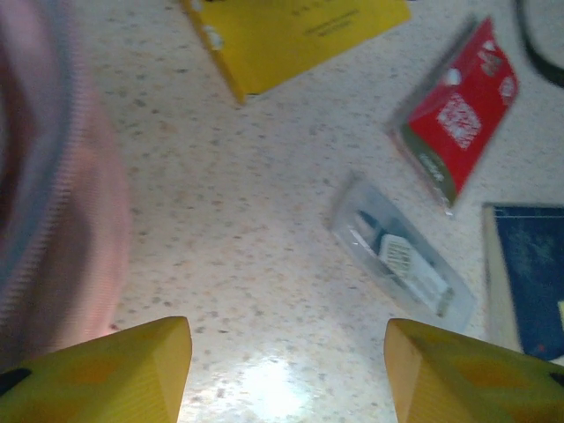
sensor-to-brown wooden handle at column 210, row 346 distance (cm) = Can't see any brown wooden handle
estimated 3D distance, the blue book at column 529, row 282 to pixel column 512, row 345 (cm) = 5.7
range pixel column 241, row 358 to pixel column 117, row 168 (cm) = 11.2
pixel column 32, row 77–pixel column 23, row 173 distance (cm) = 4.2
